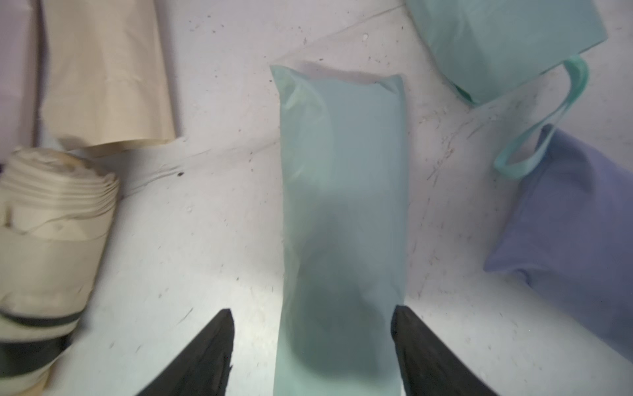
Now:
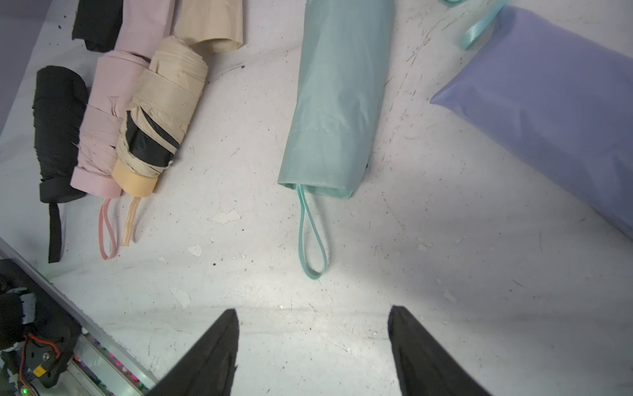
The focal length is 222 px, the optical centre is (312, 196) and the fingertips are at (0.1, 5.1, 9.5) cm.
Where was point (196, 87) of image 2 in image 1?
[100, 224]
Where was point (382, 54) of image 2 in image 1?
[405, 186]
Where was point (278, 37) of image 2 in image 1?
[234, 129]
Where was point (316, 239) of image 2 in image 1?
out of view
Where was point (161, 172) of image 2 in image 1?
[53, 365]
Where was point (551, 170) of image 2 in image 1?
out of view
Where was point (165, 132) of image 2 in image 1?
[48, 318]
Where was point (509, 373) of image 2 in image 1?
out of view
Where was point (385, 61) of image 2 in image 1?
[405, 189]
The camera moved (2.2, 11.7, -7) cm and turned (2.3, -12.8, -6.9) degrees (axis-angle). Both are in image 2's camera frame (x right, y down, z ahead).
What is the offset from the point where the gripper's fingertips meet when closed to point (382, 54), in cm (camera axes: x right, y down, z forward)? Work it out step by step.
Same point in image 1: (405, 186)
Lens distortion: small
Without the rotation = (405, 186) rotated by (-2.3, 12.8, 6.9) degrees = (470, 210)
Disparity in y = 210 - 54 = 156 px
Pixels from centre = 210 - 196 = 14 px
Depth = (focal length * move down - pixels from centre * move ahead) / disparity = (222 * 11.7 - 14 * (-7)) / 156 = (2597.4 - (-98)) / 156 = 2695.4 / 156 = 17.3 cm
Right of the camera ~ 5.5 cm
Down from the camera ~ -10.3 cm
Offset = (right, down, depth) - fingertips = (5.5, -10.3, 17.3) - (0.1, 5.1, 9.5) = (5.4, -15.4, 7.8) cm
Is that point where the fingertips would close? no
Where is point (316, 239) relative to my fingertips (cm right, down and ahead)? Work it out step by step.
Same point in image 1: out of view, so can't triangulate
Depth by eye ~ 19.7 cm
Right of the camera ~ 0.3 cm
Down from the camera ~ 3.6 cm
Offset = (right, down, depth) - fingertips = (0.3, 3.6, 19.7) - (0.1, 5.1, 9.5) = (0.2, -1.5, 10.2) cm
Is that point where the fingertips would close? no
